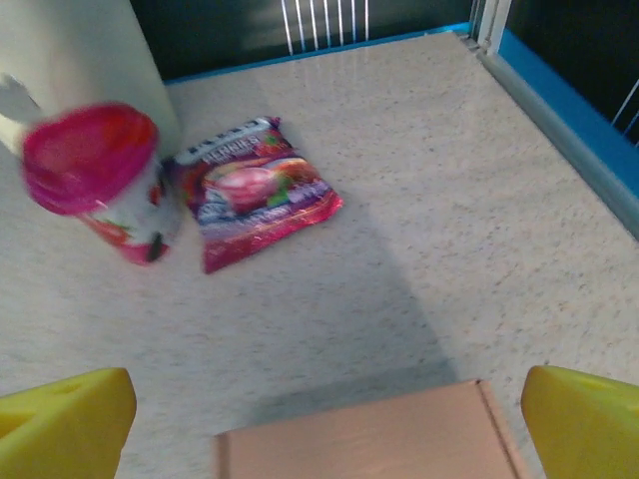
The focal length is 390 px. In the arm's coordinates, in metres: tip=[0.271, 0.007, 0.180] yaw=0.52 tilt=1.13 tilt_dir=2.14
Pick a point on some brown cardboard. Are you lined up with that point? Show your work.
Brown cardboard: pixel (363, 439)
Spot straight below the gripper: (351, 471)
Offset right in the image ~ 0.007 m
Offset up in the image ~ 0.014 m
Image right, in the arm's axes = (cos(yaw), sin(yaw)) = (cos(0.52), sin(0.52)) = (0.868, 0.497)
Image up, in the arm's axes = (-sin(yaw), cos(yaw)) = (-0.497, 0.868)
Move = offset right * image right + offset up * image up = 0.007 * (0.868, 0.497) + 0.014 * (-0.497, 0.868) = (-0.001, 0.016) m
Target = tip + move = (0.271, 0.007) + (-0.001, 0.016) = (0.270, 0.023) m
Distance to move = sqrt((-0.001)**2 + 0.016**2) = 0.016 m
Lined up (within 0.02 m)? 0.016 < 0.02, so yes
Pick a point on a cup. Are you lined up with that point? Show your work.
Cup: pixel (95, 180)
Spot straight below the gripper: (351, 471)
Offset right in the image ~ -0.154 m
Offset up in the image ~ 0.156 m
Image right, in the arm's axes = (cos(yaw), sin(yaw)) = (cos(0.52), sin(0.52)) = (0.868, 0.497)
Image up, in the arm's axes = (-sin(yaw), cos(yaw)) = (-0.497, 0.868)
Move = offset right * image right + offset up * image up = -0.154 * (0.868, 0.497) + 0.156 * (-0.497, 0.868) = (-0.211, 0.059) m
Target = tip + move = (0.271, 0.007) + (-0.211, 0.059) = (0.060, 0.066) m
Distance to move = sqrt((-0.211)**2 + 0.059**2) = 0.219 m
Lined up (within 0.02 m)? 0.219 >= 0.02, so no
